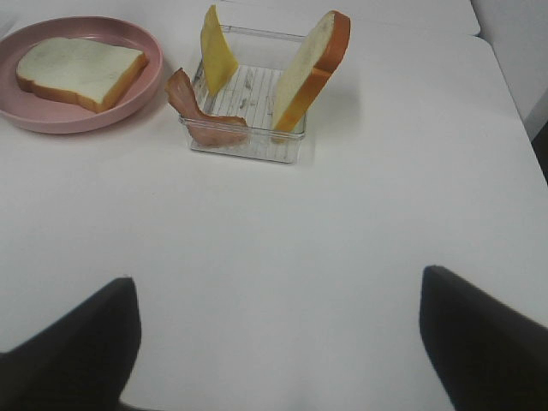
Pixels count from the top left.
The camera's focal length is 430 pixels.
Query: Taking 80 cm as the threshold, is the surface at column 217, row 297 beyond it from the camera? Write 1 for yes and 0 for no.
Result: 0
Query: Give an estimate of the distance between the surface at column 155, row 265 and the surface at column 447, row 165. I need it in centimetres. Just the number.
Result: 33.4
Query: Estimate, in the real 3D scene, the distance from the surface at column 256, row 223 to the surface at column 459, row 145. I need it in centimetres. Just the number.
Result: 26.8
